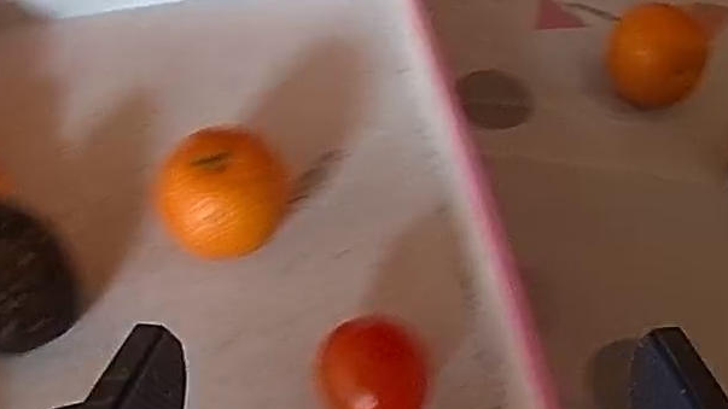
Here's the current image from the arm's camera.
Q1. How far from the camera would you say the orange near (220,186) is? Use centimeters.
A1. 20.0 cm

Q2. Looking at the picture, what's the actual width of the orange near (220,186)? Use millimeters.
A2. 37 mm

